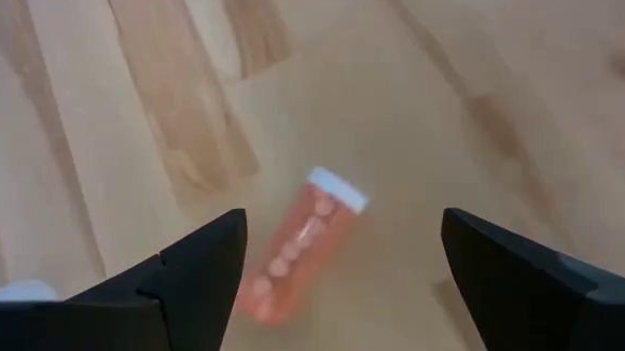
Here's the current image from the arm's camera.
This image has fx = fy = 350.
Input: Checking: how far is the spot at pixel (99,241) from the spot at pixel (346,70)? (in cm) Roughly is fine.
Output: 14
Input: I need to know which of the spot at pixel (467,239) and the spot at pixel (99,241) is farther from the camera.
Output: spot at pixel (99,241)
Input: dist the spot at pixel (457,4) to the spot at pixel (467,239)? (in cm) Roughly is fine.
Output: 13
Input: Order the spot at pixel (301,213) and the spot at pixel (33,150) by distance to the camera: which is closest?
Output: spot at pixel (301,213)
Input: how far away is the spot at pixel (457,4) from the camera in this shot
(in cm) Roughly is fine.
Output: 17
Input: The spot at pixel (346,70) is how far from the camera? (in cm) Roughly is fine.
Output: 17
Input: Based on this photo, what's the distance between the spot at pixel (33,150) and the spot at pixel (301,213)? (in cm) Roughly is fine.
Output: 15
